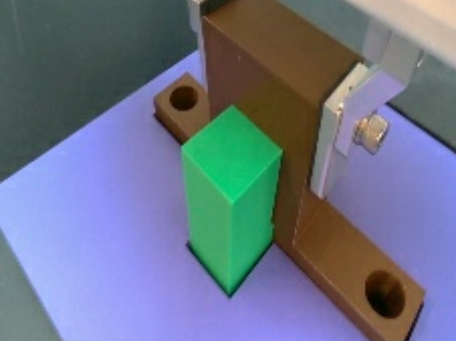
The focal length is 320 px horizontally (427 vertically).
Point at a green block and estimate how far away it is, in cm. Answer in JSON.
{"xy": [235, 202], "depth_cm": 11.9}
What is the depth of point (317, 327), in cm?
15.3
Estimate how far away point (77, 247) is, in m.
0.163
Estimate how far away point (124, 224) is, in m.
0.172
